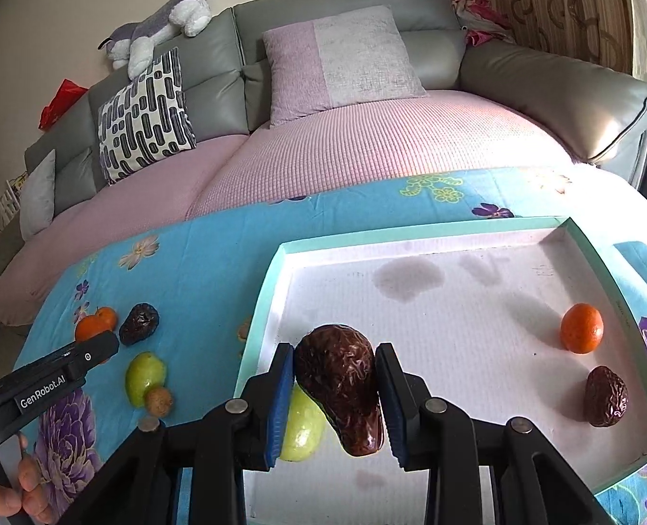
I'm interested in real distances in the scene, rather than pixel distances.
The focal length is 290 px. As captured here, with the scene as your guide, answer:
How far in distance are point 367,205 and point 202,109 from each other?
0.797m

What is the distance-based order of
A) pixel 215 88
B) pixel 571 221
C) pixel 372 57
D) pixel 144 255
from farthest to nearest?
pixel 215 88 > pixel 372 57 > pixel 144 255 > pixel 571 221

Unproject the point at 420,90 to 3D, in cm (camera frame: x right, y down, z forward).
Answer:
(23.9, -43.6, 61.3)

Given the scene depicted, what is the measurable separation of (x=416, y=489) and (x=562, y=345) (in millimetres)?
146

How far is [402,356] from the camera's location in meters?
0.190

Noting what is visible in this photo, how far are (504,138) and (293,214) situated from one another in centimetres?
38.0

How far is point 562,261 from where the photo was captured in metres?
0.205

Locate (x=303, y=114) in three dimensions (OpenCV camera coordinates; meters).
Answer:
(-0.051, -0.369, 0.660)

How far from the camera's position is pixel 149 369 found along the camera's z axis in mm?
205

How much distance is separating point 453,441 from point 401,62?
0.787m

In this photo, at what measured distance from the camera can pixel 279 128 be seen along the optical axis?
654 millimetres

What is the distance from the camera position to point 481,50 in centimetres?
62.8

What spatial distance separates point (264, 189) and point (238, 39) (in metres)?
0.823

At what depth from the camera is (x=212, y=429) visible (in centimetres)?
6.6

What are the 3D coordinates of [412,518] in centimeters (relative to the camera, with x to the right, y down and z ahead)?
(4.9, 14.4, 11.1)

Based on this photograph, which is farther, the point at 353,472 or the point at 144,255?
the point at 144,255

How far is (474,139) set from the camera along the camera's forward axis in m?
0.405

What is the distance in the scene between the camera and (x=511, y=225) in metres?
0.224

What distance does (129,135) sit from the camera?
2.338 ft

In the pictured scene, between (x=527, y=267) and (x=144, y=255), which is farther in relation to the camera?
(x=144, y=255)

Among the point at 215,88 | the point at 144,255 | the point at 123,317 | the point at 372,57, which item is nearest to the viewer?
the point at 123,317

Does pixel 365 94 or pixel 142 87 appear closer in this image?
pixel 365 94

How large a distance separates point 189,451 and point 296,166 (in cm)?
45.0
